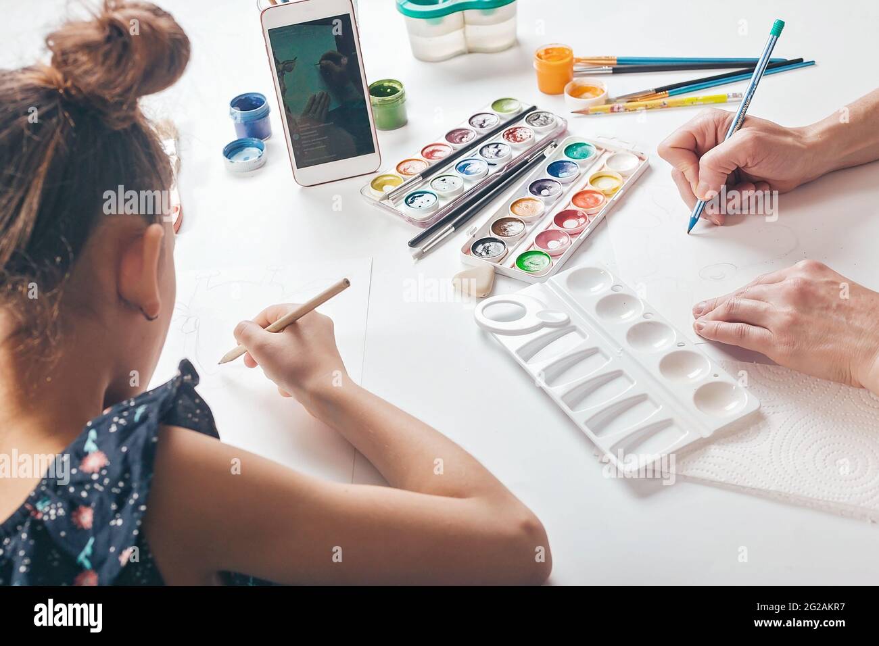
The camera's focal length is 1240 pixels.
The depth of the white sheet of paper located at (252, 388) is 79.5 centimetres.
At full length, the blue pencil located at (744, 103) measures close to 16.0 centimetres.
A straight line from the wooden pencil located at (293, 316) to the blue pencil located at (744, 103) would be 34.6 centimetres long.
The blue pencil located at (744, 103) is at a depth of 85.9 centimetres.
